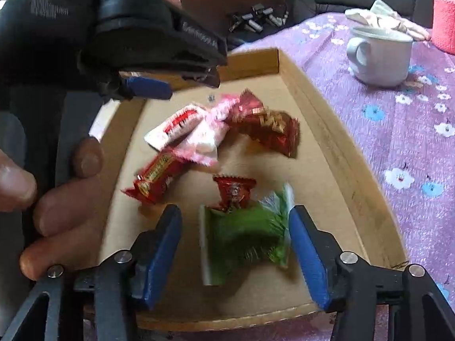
<question>distance from camera to the dark red packet at x=153, y=180 (centimetres)?</question>
<answer>18.3</answer>
<question>the dark red packet at x=153, y=180 how wide
Answer in centimetres.</question>
<answer>2.6</answer>
